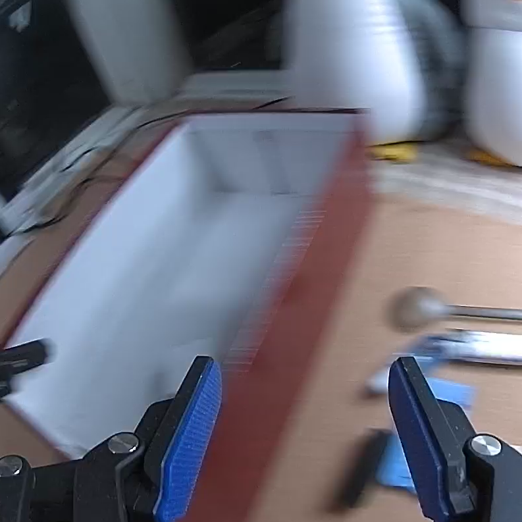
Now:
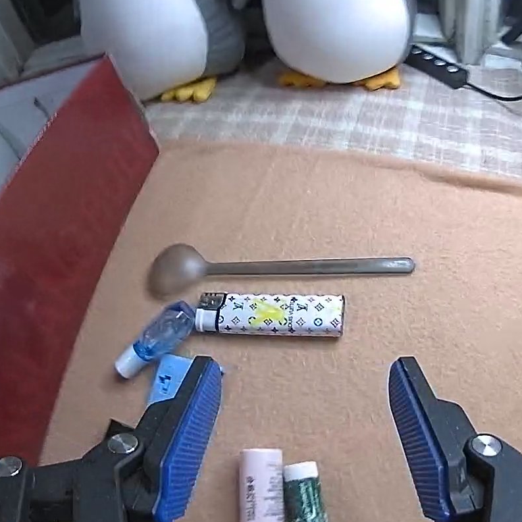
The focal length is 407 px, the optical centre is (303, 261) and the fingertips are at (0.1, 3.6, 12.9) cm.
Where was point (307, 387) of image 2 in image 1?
out of view
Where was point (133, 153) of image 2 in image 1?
[360, 202]
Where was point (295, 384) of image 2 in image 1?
[517, 402]
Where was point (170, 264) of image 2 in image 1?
[414, 303]
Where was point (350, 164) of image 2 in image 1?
out of view
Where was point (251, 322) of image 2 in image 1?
[487, 353]
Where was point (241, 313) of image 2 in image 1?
[479, 346]
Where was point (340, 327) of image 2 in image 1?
out of view
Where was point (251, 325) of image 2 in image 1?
[487, 355]
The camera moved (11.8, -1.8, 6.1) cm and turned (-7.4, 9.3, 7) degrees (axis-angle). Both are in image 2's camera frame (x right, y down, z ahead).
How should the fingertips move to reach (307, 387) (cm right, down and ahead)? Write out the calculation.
In image 1: out of view, so can't triangulate
Depth ≈ 20.5 cm
Right of the camera ≈ 0.2 cm
Down from the camera ≈ 6.6 cm
From the fingertips = (right, down, depth) - fingertips = (0.2, 6.6, 20.5) - (0.1, 3.6, 12.9) = (0.1, 3.0, 7.6) cm
If I closed now, would that point be between the fingertips? no
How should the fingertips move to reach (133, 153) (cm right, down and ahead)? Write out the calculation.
In image 1: (360, 202)
Lens distortion: too large to triangulate
Depth ≈ 28.6 cm
Right of the camera ≈ -13.1 cm
Down from the camera ≈ -8.3 cm
From the fingertips = (right, down, depth) - fingertips = (-13.1, -8.3, 28.6) - (0.1, 3.6, 12.9) = (-13.2, -11.9, 15.7) cm
If I closed now, would that point be between the fingertips? no
